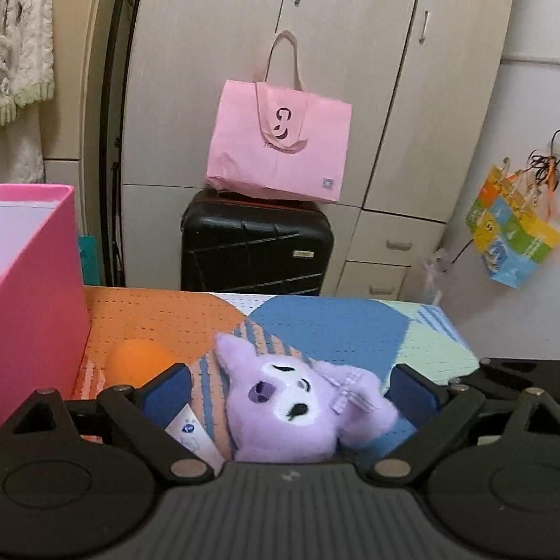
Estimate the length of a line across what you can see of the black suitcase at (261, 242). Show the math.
Physical span ≈ 34.2 cm
Edge pixels: (182, 239), (332, 245)
Span in pixels = sqrt((332 - 182)^2 + (245 - 239)^2) = 150 px
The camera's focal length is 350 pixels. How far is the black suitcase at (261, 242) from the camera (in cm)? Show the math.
Distance = focal length * physical span / span in pixels = 350 * 34.2 / 150 = 79.8 cm
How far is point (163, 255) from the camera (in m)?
0.973
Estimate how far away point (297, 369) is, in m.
0.190
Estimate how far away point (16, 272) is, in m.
0.105
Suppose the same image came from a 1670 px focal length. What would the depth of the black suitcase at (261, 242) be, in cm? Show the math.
Distance = focal length * physical span / span in pixels = 1670 * 34.2 / 150 = 380.8 cm
